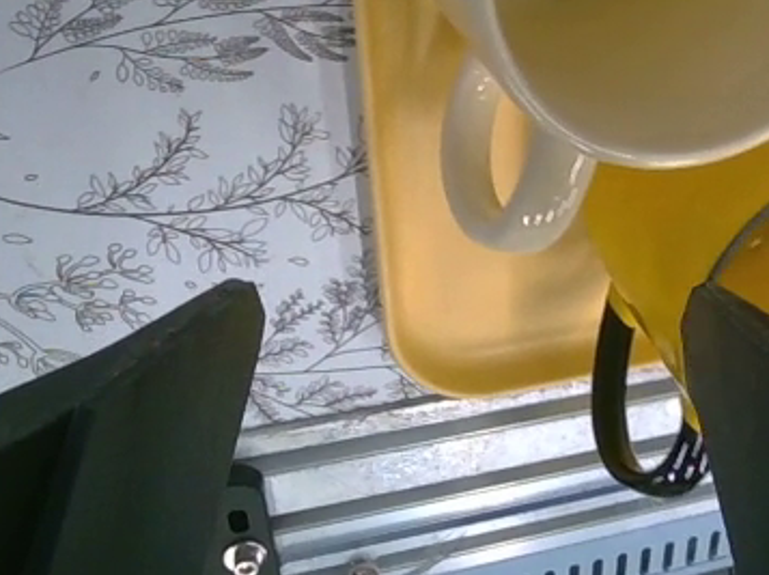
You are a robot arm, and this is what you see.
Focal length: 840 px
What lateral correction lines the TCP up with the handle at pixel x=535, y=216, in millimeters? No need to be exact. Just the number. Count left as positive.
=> -14
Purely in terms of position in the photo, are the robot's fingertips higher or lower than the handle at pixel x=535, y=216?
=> Lower.
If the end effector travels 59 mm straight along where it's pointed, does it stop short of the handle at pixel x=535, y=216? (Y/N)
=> N.
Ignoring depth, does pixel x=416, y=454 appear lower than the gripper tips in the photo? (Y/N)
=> Y.
